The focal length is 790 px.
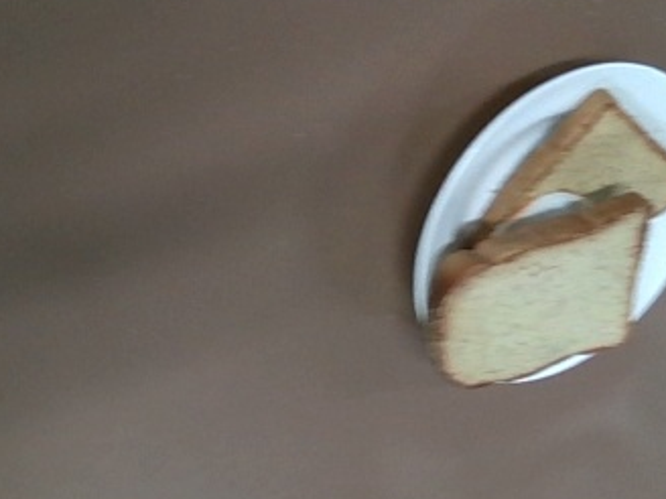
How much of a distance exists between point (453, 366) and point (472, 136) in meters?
0.139

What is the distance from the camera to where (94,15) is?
1.143ft

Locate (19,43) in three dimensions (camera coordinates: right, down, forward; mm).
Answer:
(-137, -90, 340)

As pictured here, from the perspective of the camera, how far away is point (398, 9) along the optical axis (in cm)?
41.3

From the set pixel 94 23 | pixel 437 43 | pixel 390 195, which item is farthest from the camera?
pixel 390 195

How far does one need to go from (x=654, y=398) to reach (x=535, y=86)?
0.345 m

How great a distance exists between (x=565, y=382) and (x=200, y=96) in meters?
0.382

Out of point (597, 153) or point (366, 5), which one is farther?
point (597, 153)

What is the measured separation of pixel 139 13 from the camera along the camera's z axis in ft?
1.169

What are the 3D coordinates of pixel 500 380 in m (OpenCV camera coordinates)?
(0.107, 0.085, 0.508)

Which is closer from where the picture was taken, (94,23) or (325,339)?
(94,23)

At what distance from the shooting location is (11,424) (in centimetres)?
41.7

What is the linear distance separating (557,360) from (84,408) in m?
0.298

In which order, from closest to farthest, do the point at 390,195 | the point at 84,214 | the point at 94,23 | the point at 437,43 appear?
the point at 94,23, the point at 84,214, the point at 437,43, the point at 390,195

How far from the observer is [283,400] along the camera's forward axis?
1.627 ft

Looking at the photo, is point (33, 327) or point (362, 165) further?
point (362, 165)

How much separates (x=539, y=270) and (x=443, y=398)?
142 millimetres

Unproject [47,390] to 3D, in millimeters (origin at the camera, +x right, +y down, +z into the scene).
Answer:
(-154, 76, 418)

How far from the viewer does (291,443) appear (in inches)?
20.30

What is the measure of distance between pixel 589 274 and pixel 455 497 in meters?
0.236

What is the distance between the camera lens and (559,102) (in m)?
0.459

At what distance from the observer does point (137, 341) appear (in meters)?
0.430

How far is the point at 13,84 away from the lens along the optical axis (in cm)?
34.5
